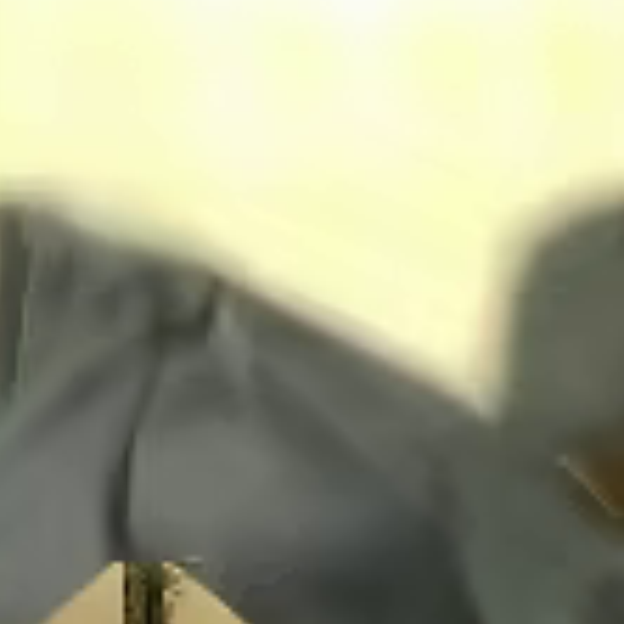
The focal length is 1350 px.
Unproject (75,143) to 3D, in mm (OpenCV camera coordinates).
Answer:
(-91, -66, 523)

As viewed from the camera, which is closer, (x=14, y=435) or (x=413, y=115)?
(x=14, y=435)

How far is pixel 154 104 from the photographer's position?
0.546 m

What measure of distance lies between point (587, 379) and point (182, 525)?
0.213 metres

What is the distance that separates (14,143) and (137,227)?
5.8 centimetres

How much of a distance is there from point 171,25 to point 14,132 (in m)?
0.088

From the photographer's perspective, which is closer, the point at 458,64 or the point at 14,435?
the point at 14,435

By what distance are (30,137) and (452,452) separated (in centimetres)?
21.9

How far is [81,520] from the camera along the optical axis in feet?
1.602

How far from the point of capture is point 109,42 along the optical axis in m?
0.543

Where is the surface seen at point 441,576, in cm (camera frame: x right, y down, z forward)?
(5.4, 11.0, 56.3)

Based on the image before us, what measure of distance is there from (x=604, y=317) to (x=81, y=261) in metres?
0.254

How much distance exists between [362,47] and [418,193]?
0.069m

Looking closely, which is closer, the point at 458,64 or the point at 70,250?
the point at 70,250

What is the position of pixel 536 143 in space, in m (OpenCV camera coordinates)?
(0.103, -0.077, 0.645)

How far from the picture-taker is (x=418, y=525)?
0.563m

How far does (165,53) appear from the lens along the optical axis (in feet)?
1.820

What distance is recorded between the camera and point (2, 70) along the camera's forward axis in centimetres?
51.6

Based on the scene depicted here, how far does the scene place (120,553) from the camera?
0.492m

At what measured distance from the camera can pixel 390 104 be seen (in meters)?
0.607

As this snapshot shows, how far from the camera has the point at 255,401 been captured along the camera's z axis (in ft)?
1.763
